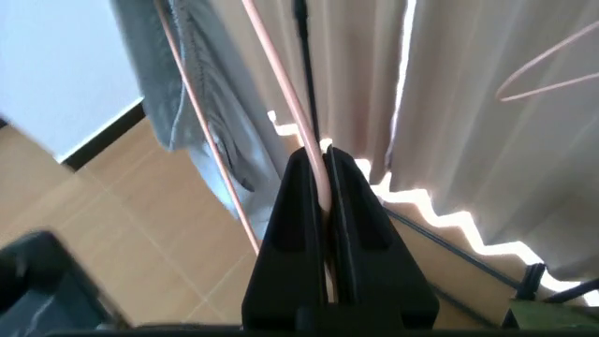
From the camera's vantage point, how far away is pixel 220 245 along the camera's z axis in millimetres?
1355

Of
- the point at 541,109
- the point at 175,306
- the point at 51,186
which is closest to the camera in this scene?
the point at 541,109

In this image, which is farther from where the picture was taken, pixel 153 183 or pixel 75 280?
pixel 153 183

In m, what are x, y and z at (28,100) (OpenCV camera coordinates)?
(-1.314, -0.332, 1.463)

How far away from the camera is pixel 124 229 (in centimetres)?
151.5

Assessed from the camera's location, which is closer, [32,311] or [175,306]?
[32,311]

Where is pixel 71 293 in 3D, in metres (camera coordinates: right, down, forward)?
(-0.305, 0.168, 0.405)

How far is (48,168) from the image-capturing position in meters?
1.84

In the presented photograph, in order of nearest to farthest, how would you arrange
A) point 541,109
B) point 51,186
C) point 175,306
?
1. point 541,109
2. point 175,306
3. point 51,186

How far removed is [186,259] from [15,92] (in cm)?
112.4

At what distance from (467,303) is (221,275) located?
36.56 inches

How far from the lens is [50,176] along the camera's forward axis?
1.80 meters

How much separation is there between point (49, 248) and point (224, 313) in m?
0.88

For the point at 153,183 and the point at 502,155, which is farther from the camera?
the point at 153,183

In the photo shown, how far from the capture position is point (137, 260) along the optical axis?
140.7 centimetres

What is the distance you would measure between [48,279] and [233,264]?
925 millimetres

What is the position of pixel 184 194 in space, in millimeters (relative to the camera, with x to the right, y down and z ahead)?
(-574, 129, 1543)

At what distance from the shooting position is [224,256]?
52.18 inches

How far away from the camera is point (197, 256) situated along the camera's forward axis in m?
1.35

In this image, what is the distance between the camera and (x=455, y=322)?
0.97m

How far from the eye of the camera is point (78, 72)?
1571 millimetres

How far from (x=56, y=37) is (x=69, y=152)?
0.65 meters

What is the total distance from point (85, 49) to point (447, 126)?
5.812 ft
